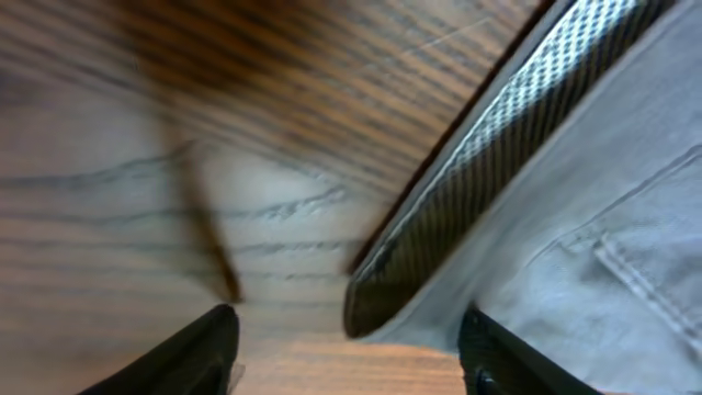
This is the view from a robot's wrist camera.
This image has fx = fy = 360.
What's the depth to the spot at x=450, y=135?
~0.076m
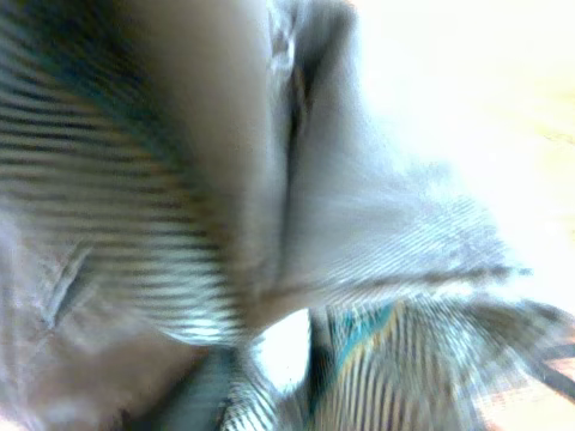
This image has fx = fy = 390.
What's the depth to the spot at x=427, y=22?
~0.369m
